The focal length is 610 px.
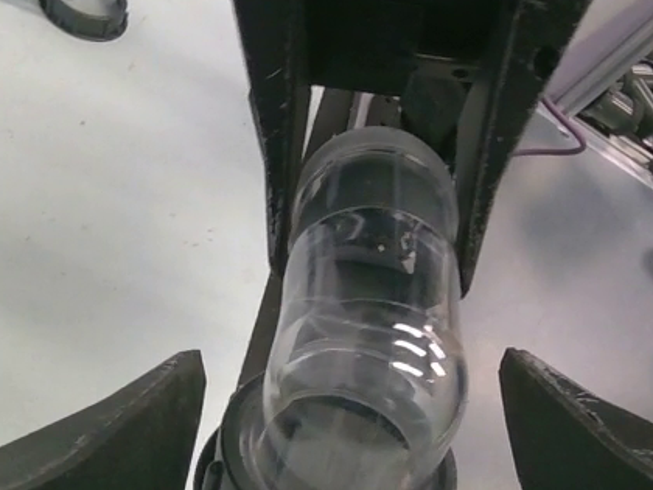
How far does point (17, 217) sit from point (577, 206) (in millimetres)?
629

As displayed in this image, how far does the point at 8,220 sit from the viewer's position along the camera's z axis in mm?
402

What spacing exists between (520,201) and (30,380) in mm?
539

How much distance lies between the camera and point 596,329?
25.53 inches

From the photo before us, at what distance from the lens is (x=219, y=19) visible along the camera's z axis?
60.3cm

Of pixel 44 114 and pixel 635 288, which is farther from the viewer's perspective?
pixel 635 288

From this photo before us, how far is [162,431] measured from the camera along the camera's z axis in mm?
119

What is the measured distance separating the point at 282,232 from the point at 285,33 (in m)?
0.06

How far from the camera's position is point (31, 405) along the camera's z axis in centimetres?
35.1

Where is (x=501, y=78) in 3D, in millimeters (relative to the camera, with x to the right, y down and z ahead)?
(50, -48, 174)

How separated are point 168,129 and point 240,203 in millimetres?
82

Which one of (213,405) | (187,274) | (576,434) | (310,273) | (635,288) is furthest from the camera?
(635,288)

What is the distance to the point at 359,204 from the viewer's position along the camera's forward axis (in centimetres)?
17.7

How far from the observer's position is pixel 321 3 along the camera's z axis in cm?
21.3

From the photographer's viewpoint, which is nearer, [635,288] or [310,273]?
[310,273]

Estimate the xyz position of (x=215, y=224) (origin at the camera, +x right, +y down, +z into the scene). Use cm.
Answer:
(-8.6, -1.5, 47.8)

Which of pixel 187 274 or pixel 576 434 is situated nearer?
pixel 576 434

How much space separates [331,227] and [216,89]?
41.5 centimetres

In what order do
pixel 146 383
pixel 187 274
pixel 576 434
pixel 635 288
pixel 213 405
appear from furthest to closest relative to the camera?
pixel 635 288 → pixel 187 274 → pixel 213 405 → pixel 146 383 → pixel 576 434

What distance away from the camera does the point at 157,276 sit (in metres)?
0.43

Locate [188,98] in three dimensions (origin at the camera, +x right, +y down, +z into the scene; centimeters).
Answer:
(-11.7, -12.4, 53.2)

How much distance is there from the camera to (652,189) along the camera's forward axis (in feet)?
2.91

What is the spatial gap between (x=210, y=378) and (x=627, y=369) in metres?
0.47
